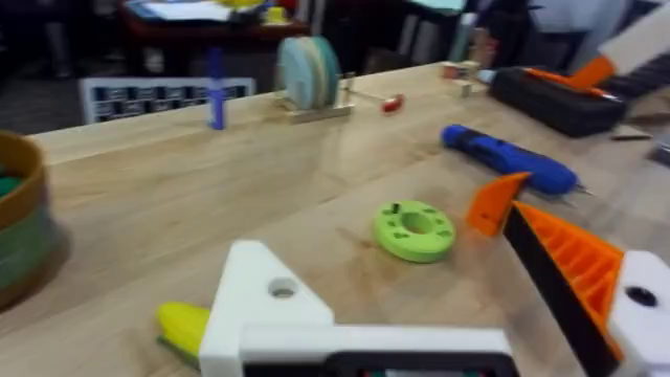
**0.8 m: is point (506, 269) farther than that from the camera?**
no

**How far into the scene is point (49, 25), counting from the camera? I need it in meters. Just the number.**
2.611

**quick q: point (404, 57) farther from cam than point (416, 123)?**
yes

**hey which is further back, point (293, 223) or point (107, 274)**
point (293, 223)

